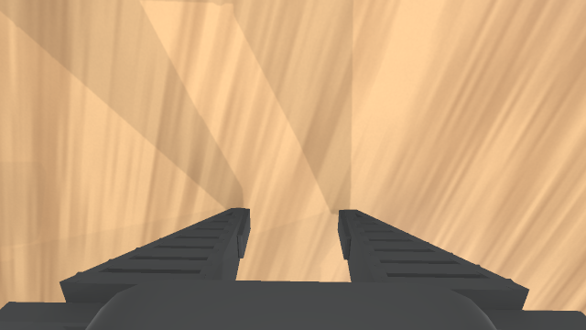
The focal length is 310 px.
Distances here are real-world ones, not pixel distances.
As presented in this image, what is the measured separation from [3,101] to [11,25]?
2.5cm

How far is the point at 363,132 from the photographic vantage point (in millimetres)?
103

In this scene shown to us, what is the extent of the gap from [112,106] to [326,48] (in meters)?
0.072

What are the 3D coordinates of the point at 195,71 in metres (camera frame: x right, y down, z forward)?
(-0.031, -0.030, 0.098)

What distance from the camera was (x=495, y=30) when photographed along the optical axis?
9.2 centimetres

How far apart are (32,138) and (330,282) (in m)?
0.114

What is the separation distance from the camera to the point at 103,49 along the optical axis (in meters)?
0.096

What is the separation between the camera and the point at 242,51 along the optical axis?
9.5 cm

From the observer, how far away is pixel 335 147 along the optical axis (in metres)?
0.105

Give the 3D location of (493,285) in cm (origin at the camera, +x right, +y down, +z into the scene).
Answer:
(4.3, 2.6, 6.6)

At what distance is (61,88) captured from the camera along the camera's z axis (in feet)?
0.331

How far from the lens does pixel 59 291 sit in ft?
0.430

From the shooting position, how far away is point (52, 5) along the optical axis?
0.092 m

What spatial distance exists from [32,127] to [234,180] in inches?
2.78

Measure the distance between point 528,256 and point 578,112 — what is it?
0.182 ft

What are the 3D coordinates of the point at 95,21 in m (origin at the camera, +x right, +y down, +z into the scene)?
(-0.059, -0.043, 0.094)

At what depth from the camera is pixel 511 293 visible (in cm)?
6.5
